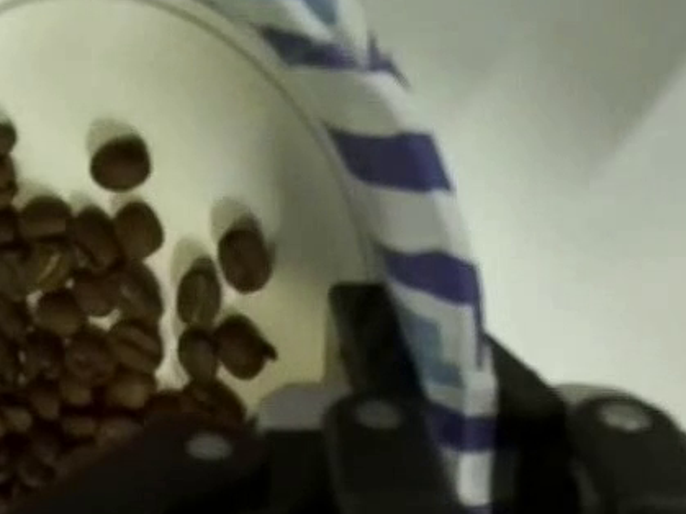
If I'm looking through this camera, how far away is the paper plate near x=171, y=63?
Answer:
approximately 188 mm
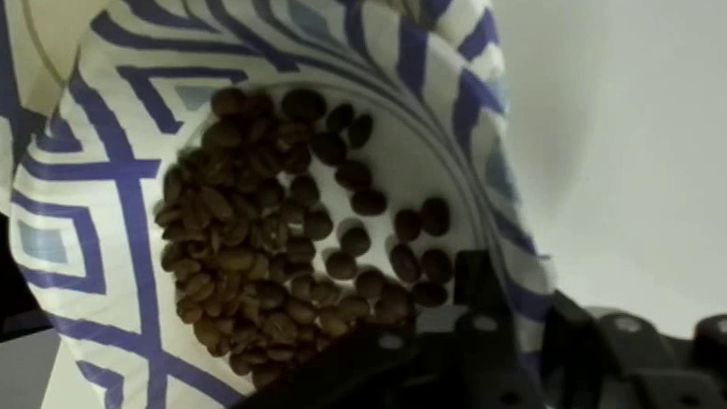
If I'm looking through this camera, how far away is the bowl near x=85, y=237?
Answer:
approximately 198 mm
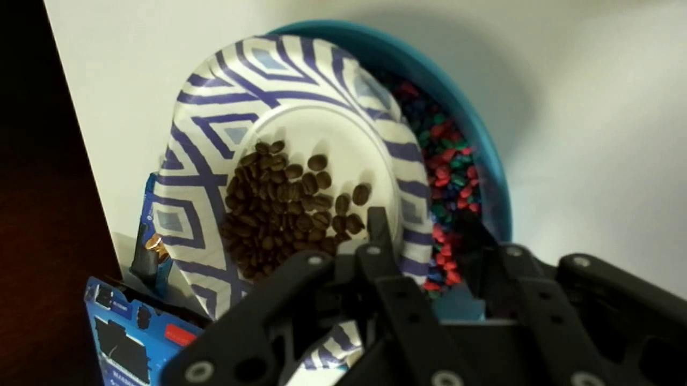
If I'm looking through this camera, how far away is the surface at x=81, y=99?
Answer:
approximately 399 mm
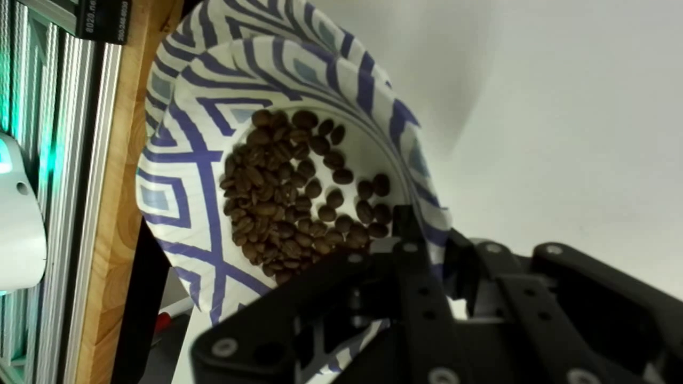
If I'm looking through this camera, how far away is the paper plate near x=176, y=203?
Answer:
approximately 202 mm
